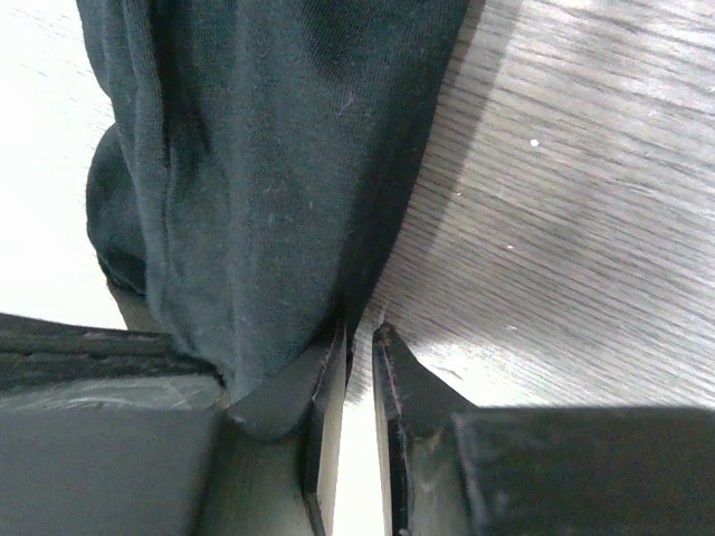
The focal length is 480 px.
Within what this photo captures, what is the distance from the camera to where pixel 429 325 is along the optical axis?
0.14 metres

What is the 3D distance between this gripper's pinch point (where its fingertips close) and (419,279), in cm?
2.8

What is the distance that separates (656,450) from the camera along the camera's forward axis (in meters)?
0.03

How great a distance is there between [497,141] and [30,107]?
17.6cm

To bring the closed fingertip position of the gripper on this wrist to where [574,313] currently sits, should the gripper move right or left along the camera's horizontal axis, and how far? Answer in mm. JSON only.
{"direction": "right", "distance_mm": 53}

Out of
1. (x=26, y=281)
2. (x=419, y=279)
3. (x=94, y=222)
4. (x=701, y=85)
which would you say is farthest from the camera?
(x=26, y=281)

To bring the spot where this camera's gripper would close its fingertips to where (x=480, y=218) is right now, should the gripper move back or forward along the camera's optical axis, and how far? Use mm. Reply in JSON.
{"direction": "back", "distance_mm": 32}

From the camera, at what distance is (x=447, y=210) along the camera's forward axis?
0.395ft

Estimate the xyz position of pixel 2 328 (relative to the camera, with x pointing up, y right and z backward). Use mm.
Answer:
(-16, -93, -127)

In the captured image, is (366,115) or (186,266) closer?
(366,115)

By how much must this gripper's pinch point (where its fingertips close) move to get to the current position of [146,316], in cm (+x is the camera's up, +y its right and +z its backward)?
(0.3, -7.2, -1.8)

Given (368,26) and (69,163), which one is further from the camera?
(69,163)

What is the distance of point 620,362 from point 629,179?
0.05 metres

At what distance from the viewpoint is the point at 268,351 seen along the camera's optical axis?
0.442 ft

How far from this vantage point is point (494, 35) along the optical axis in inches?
3.84

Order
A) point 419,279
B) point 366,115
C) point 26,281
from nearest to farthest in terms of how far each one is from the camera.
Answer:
point 366,115, point 419,279, point 26,281

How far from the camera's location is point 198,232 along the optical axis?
0.474 ft

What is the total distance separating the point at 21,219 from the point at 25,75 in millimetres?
80

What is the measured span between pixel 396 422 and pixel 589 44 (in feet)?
0.26

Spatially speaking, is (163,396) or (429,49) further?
(163,396)

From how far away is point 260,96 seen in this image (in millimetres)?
117

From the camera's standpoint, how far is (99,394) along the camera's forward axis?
128 millimetres

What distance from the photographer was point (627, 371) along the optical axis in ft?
0.38

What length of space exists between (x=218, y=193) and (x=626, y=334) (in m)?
0.11

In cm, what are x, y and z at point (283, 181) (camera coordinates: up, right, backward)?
(2.1, -1.8, -12.0)

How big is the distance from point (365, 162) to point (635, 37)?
0.06m

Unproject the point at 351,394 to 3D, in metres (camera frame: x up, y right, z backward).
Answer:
(-0.045, -0.002, -0.172)
